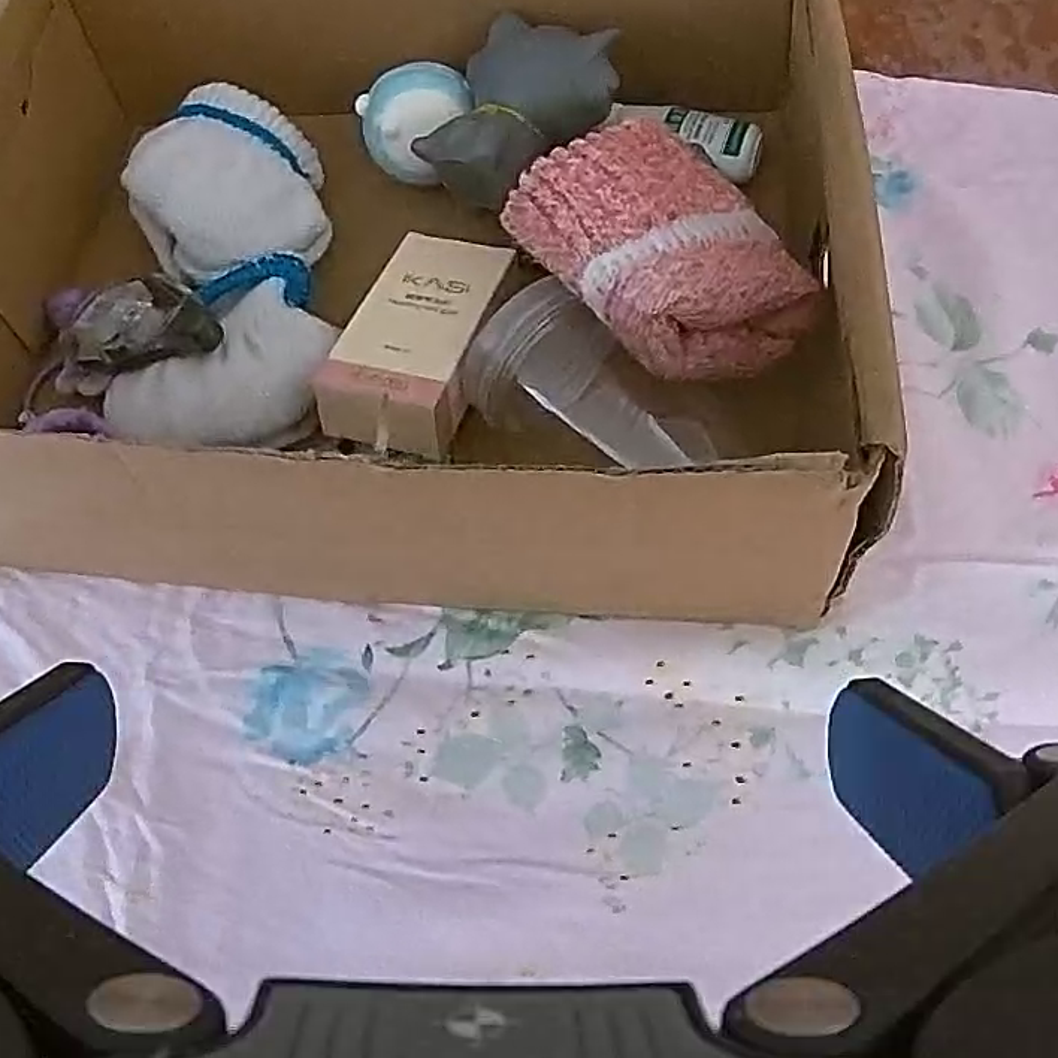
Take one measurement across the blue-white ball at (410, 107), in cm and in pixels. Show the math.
True size ≈ 4.4 cm
Edges: (384, 175), (428, 62)
Size in pixels = √((428 - 384)² + (175 - 62)²) = 121 px
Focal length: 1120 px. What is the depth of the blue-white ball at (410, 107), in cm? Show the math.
Depth = focal length · true size / size in pixels = 1120 · 4.4 / 121 = 40.7 cm
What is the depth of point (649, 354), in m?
0.296
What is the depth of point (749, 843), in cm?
28.6
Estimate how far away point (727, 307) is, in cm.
29.2
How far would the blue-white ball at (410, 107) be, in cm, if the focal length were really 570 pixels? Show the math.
Depth = focal length · true size / size in pixels = 570 · 4.4 / 121 = 20.7 cm
